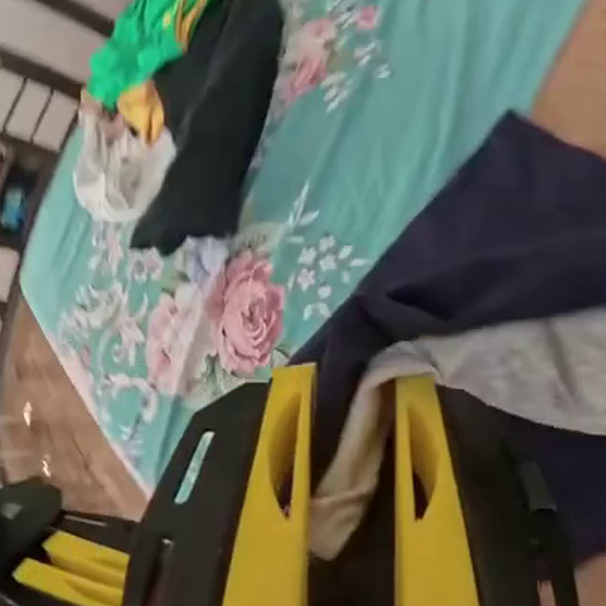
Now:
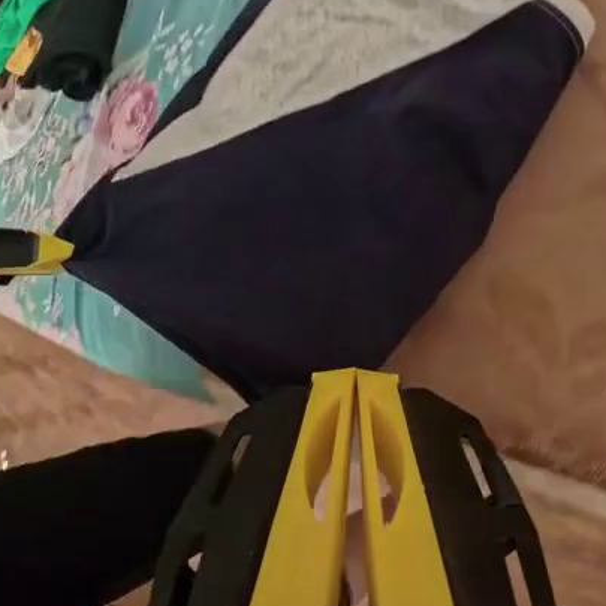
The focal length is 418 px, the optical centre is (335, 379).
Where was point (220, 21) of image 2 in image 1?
[371, 264]
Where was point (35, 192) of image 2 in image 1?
[128, 292]
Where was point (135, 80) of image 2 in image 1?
[261, 263]
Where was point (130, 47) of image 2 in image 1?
[262, 208]
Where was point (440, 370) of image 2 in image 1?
out of view
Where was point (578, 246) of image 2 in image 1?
out of view
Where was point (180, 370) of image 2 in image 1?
out of view
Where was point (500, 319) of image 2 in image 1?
out of view
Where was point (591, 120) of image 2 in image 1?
out of view
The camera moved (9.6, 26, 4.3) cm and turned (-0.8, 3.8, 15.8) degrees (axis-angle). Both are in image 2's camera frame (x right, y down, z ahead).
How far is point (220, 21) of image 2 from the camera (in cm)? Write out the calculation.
Same point in image 1: (371, 264)
Lens distortion: too large to triangulate
Depth by eye ≈ 33.4 cm
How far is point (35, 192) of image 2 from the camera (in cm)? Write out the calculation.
Same point in image 1: (128, 292)
Lens distortion: too large to triangulate
Depth by eye ≈ 54.1 cm
